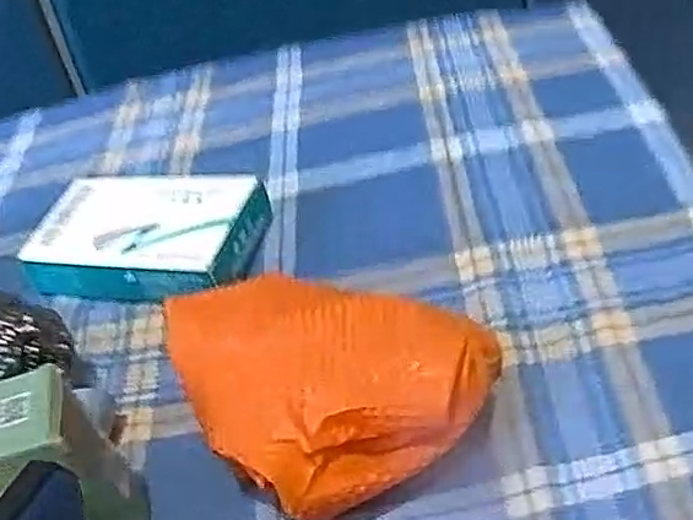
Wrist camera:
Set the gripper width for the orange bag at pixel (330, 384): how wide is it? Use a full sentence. The orange bag at pixel (330, 384) is roughly 77 millimeters across.
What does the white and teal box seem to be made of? It looks like thin printed cardboard.
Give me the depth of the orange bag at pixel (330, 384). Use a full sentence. The picture puts the orange bag at pixel (330, 384) at a depth of 185 millimeters.
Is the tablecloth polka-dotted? No, it's plaid.
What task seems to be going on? The task is unclear, but it may involve picking up or sorting items on a table.
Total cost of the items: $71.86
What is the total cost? $71.86
